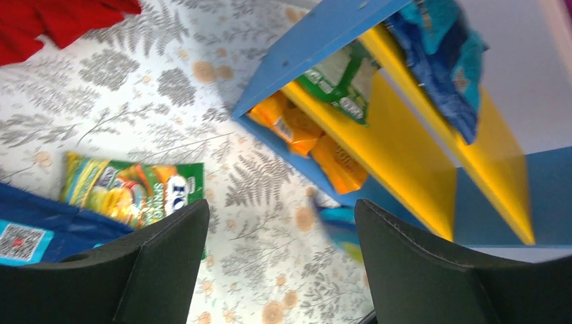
Prompt: Which side of the image, right or left, is farther from the red cloth at (60, 19)?
(A) right (B) left
Response: A

Prompt: Were the photo reflected across its vertical midline, where would the red cloth at (60, 19) end up, left or right?
(A) right (B) left
Response: A

